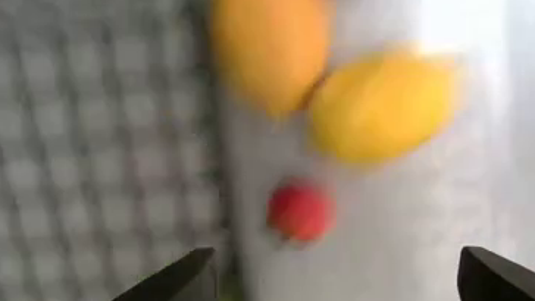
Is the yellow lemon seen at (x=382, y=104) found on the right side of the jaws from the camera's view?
yes
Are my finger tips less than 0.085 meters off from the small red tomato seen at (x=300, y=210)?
no
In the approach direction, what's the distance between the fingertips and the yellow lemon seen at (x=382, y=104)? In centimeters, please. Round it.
approximately 11 centimeters
